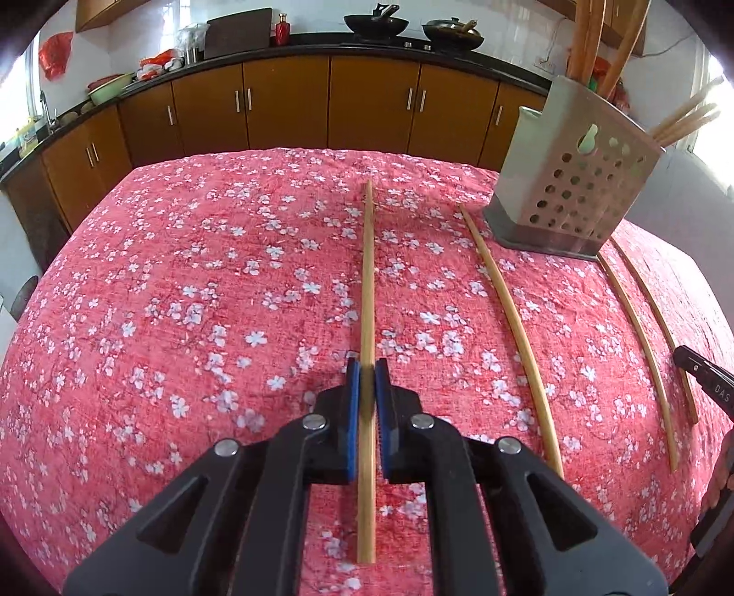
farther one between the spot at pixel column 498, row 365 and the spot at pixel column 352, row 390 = The spot at pixel column 498, row 365.
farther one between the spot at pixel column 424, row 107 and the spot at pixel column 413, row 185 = The spot at pixel column 424, row 107.
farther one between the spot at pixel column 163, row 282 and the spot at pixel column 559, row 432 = The spot at pixel column 163, row 282.
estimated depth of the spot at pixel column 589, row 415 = 11.9 cm.
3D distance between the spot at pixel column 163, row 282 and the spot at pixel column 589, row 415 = 28.5 cm.
